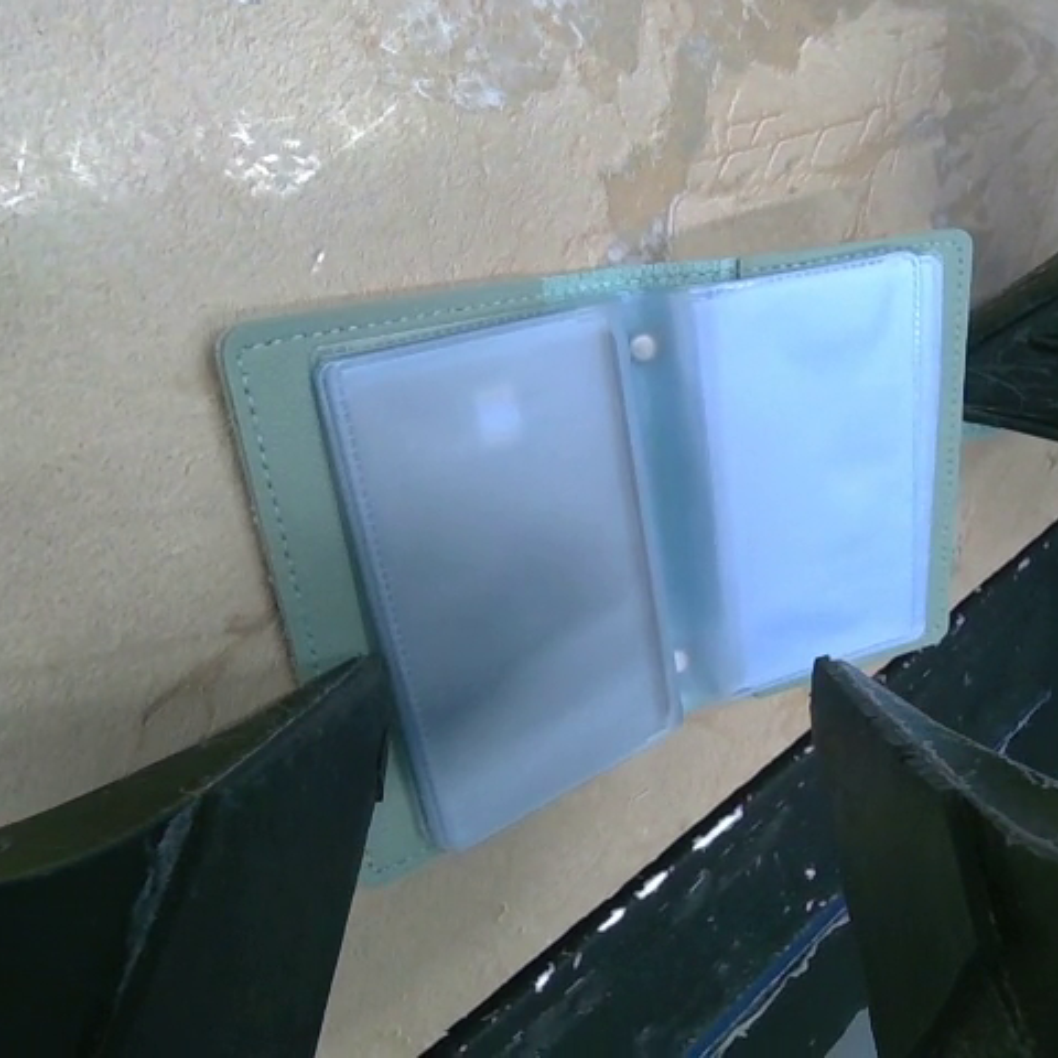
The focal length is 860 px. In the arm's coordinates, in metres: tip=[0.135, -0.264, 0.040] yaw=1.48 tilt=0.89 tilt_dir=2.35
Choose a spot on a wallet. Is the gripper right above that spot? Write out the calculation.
Wallet: pixel (602, 497)
Spot straight below the gripper: (530, 645)
Offset right in the image ≈ 0.017 m
Offset up in the image ≈ 0.027 m
Image right, in the arm's axes = (cos(yaw), sin(yaw)) = (cos(1.48), sin(1.48)) = (0.091, 0.996)
Image up, in the arm's axes = (-sin(yaw), cos(yaw)) = (-0.996, 0.091)
Move = offset right × image right + offset up × image up = 0.017 × (0.091, 0.996) + 0.027 × (-0.996, 0.091) = (-0.025, 0.019) m
Goal = tip + move = (0.135, -0.264) + (-0.025, 0.019) = (0.110, -0.245) m
Length of the move = √((-0.025)² + 0.019²) = 0.031 m
Lined up (within 0.02 m)? 0.031 ≥ 0.02, so no
